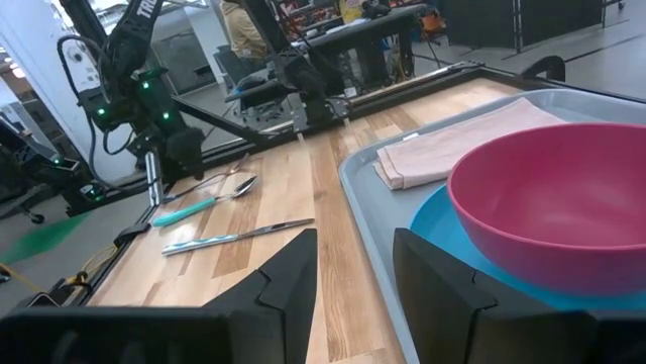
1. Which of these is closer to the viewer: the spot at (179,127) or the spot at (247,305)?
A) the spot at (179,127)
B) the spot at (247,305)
B
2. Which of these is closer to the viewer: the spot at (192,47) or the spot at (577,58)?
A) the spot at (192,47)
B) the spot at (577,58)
B
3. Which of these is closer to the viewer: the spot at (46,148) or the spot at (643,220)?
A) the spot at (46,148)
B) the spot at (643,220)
B
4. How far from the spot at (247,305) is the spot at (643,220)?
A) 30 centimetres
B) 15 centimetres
A
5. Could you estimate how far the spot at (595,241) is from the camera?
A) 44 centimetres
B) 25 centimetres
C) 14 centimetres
B
